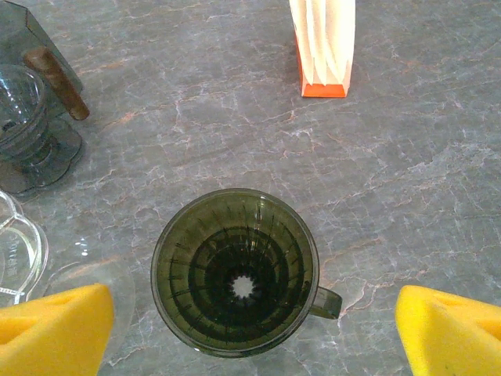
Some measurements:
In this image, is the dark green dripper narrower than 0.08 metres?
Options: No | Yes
No
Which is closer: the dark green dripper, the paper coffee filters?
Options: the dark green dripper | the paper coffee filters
the dark green dripper
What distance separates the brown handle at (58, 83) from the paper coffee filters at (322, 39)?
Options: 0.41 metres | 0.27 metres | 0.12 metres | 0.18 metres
0.27 metres
